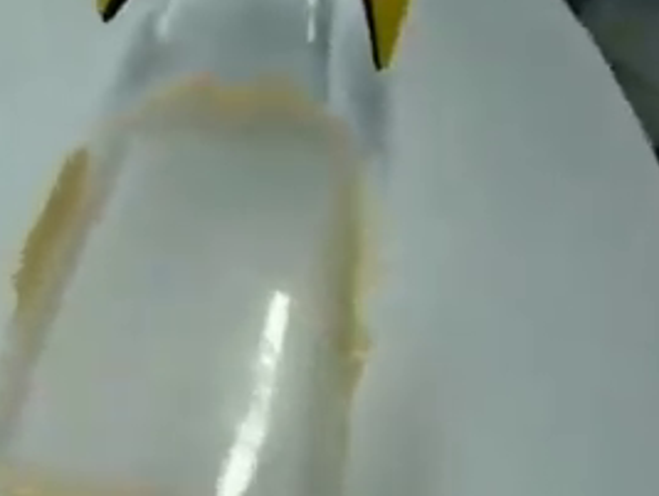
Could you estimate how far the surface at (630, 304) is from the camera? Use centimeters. The depth of the surface at (630, 304) is 21.0 cm.
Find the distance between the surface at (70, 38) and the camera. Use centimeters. Along the camera's viewing axis, the surface at (70, 38) is 27.1 cm out.
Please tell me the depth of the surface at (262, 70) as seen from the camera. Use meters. From the viewpoint of this photo, the surface at (262, 70) is 0.265 m away.
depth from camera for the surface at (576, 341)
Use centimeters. The estimated depth of the surface at (576, 341) from the camera is 19.2 cm.
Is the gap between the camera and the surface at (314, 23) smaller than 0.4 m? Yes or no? Yes.
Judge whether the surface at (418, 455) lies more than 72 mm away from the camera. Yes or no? Yes.
